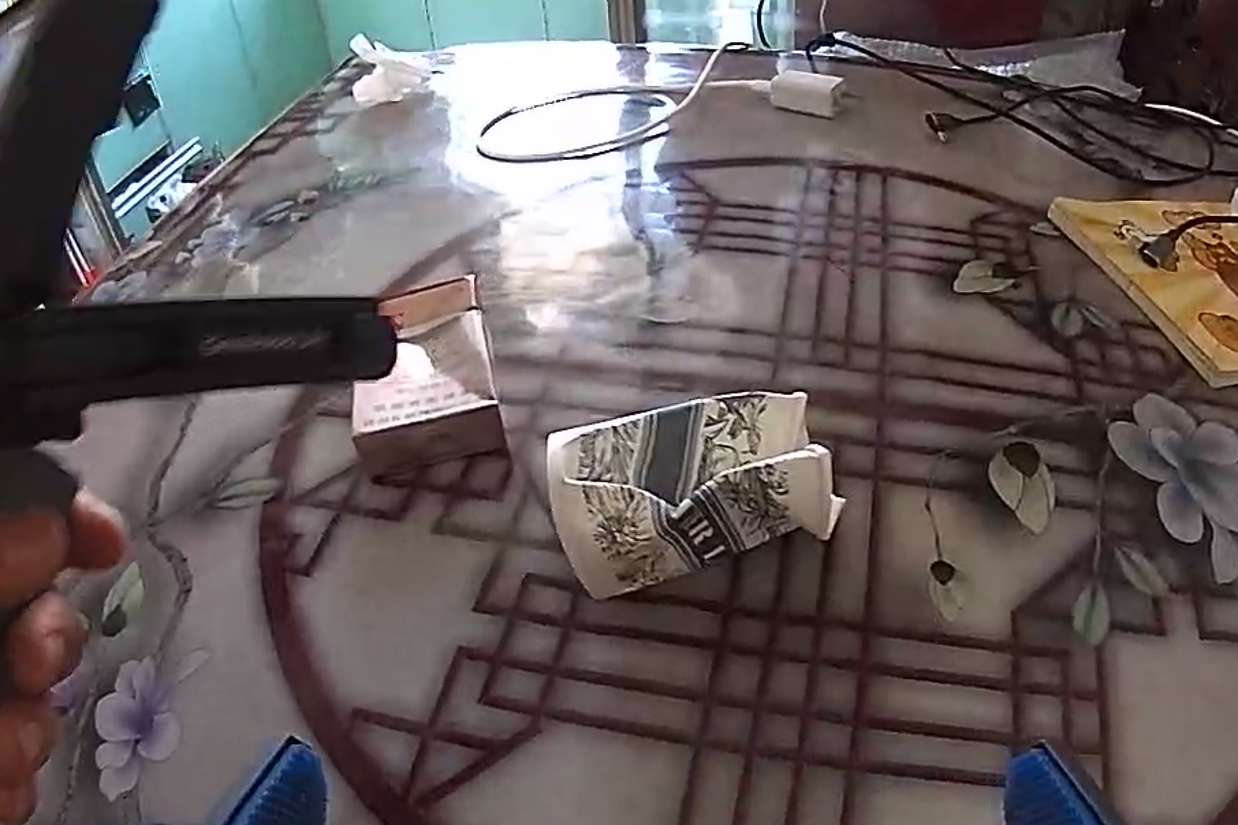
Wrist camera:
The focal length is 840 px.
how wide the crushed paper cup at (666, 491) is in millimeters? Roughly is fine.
~49 mm.
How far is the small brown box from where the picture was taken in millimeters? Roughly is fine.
~293 mm.
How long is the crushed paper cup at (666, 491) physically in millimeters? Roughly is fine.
~77 mm.
